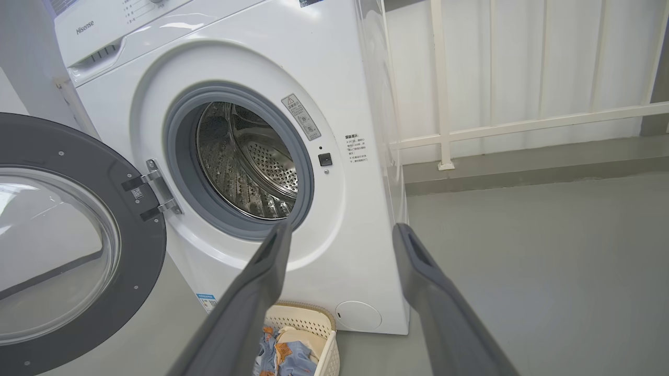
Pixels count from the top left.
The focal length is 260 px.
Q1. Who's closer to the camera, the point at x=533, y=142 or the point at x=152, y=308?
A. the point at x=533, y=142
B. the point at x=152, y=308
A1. B

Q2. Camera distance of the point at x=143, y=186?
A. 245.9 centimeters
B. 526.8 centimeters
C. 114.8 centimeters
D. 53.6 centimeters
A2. D

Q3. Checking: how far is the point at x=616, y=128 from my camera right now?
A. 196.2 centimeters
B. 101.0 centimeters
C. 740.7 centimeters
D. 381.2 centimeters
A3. B

